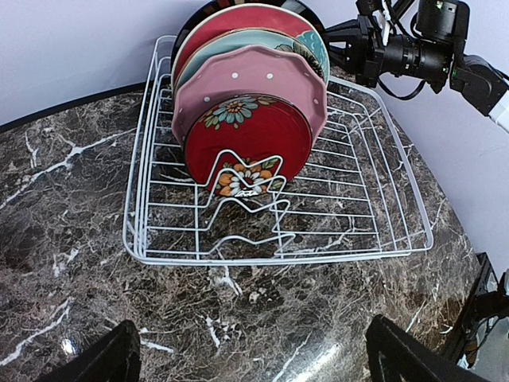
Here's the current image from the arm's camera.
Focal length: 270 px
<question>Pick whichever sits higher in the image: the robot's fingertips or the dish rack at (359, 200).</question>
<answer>the dish rack at (359, 200)</answer>
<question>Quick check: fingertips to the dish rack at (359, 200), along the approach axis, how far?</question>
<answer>0.366 meters</answer>
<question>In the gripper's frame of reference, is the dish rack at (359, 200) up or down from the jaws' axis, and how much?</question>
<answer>down: 0.119 meters</answer>
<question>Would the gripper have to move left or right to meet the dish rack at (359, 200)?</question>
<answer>right</answer>
